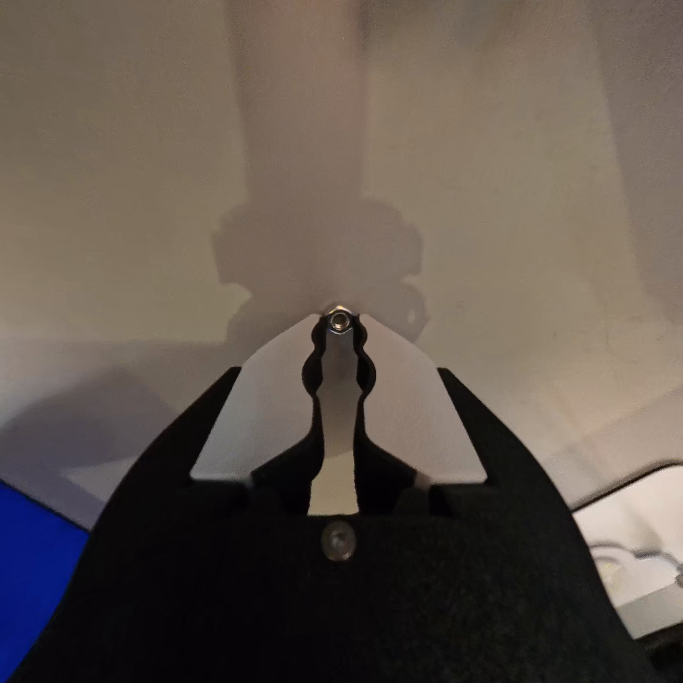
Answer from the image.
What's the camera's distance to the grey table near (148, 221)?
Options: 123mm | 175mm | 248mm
123mm
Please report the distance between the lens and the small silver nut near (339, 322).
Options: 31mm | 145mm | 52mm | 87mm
145mm
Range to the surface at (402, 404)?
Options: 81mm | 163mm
81mm
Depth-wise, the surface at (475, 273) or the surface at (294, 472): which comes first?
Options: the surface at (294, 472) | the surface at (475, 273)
the surface at (294, 472)
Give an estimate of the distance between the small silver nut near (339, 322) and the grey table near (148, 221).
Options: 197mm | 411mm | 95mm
95mm
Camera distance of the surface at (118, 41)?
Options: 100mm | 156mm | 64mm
100mm
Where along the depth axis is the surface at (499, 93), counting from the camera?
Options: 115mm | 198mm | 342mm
115mm
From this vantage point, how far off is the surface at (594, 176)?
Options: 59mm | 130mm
130mm
